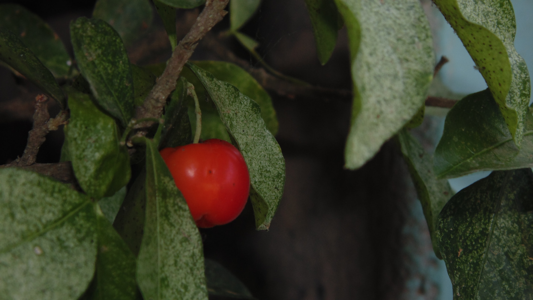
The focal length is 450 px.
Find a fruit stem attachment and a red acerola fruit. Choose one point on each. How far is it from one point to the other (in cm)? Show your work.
Fruit stem attachment: pixel (196, 111), depth ≈ 10.4 cm
Red acerola fruit: pixel (210, 180), depth ≈ 9.6 cm
Gap across the image ≈ 1.6 cm
Depth gap = 10.4 - 9.6 = 0.8 cm
Straight-line distance = sqrt(gap across the image^2 + depth gap^2) = sqrt(1.6^2 + 0.8^2) = 1.8 cm
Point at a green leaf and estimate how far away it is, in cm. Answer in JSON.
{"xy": [249, 144], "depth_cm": 9.7}
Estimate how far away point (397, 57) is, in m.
0.069
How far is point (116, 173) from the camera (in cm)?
8.7
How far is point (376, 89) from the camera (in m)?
0.065
